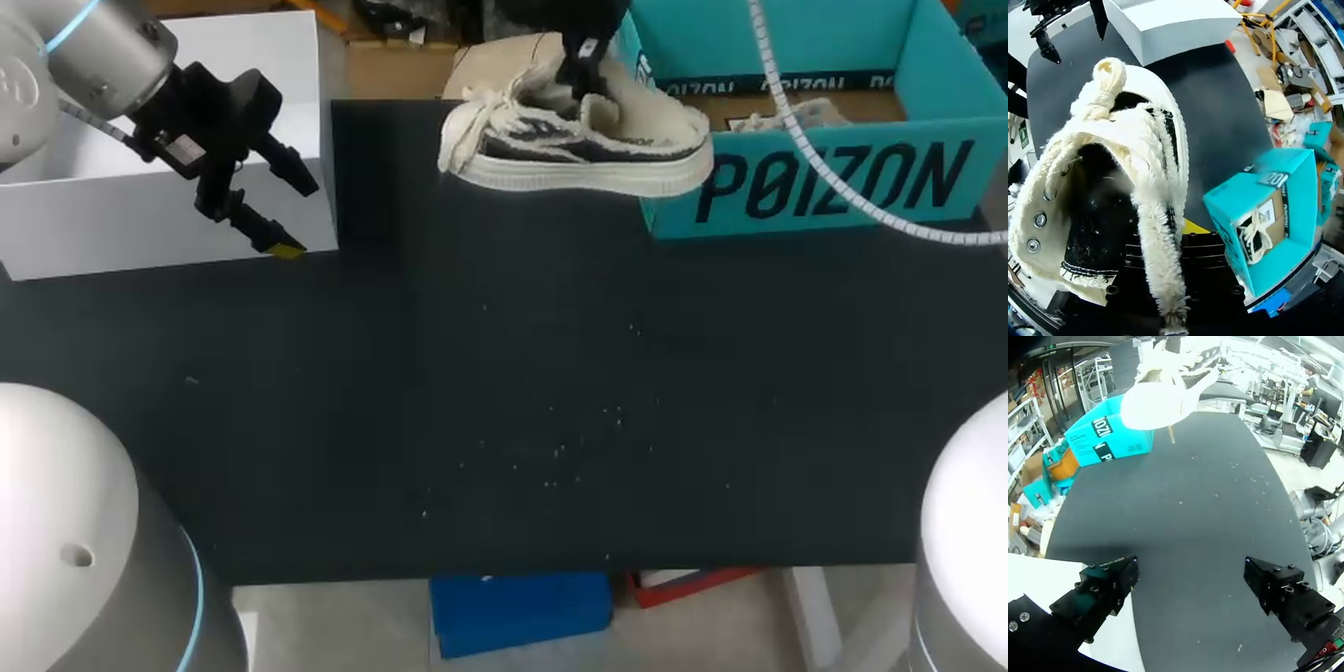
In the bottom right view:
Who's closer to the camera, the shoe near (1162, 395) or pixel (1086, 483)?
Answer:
The shoe near (1162, 395)
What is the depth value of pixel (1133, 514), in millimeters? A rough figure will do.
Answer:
328 mm
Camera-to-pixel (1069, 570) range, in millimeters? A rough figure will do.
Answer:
153 mm
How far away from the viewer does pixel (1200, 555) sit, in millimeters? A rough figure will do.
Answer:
263 mm
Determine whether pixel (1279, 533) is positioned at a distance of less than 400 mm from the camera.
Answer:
Yes
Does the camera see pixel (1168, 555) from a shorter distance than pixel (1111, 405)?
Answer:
Yes
